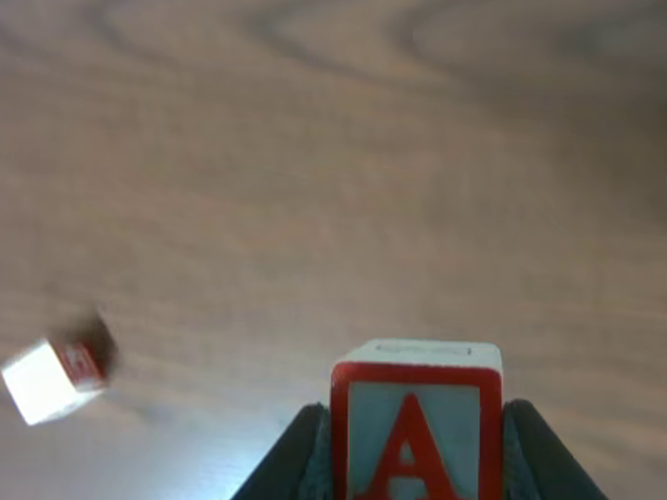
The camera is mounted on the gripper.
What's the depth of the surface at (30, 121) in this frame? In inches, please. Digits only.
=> 14.4
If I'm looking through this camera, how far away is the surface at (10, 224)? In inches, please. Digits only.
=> 14.1
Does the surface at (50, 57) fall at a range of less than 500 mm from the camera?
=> Yes.
